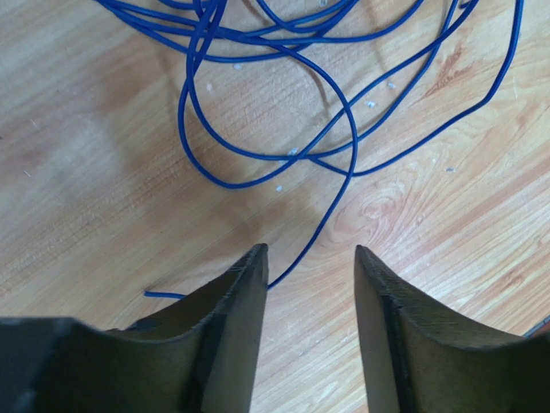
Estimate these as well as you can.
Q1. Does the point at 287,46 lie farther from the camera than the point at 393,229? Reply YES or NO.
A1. NO

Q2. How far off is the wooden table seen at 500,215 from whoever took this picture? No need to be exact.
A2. 188 mm

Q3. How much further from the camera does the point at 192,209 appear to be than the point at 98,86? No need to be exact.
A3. 24 mm

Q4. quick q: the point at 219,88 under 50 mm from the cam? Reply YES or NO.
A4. NO

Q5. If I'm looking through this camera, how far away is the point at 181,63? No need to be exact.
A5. 121 mm

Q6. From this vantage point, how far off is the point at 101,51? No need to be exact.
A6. 115 mm

